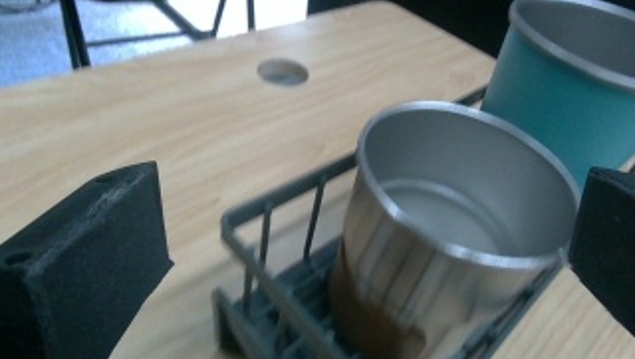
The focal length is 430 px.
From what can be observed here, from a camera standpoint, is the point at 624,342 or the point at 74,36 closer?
the point at 624,342

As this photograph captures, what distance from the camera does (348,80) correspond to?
1.387ft

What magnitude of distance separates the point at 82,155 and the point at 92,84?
0.089m

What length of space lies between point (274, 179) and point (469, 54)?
326 mm

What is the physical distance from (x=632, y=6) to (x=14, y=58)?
1.764 m

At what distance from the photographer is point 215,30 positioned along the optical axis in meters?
1.400

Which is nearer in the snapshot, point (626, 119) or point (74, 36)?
point (626, 119)

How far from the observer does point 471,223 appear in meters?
0.183

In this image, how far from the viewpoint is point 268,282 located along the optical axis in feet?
0.449

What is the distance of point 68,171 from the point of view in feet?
0.945

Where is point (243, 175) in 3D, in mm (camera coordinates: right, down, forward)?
(-53, -3, 309)

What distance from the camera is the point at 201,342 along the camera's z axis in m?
0.222

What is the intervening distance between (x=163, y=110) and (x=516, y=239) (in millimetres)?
281

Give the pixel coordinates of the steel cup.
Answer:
[451, 229]

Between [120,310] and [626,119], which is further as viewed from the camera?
[626,119]

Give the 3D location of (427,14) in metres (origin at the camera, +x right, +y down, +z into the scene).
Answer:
(0.388, -0.580, 1.491)

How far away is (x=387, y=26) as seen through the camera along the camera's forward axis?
20.77 inches

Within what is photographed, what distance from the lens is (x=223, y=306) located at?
0.605ft
